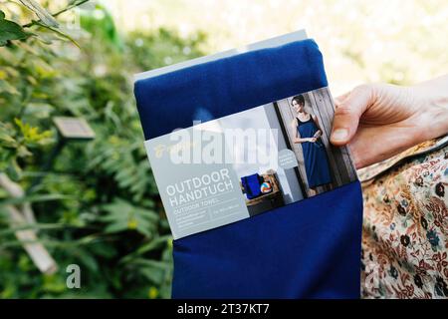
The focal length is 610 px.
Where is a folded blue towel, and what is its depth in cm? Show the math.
Position in the image: (274, 233)
Edge pixels: (216, 62), (294, 297)
Size in pixels = sqrt((294 - 216)**2 + (297 - 62)**2) = 248 px
Actual size ~ 24.0 cm
Depth = focal length * actual size / size in pixels = 610 * 24.0 / 248 = 59.0 cm
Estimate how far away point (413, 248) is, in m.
0.598
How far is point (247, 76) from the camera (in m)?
0.584
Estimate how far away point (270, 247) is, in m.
0.592
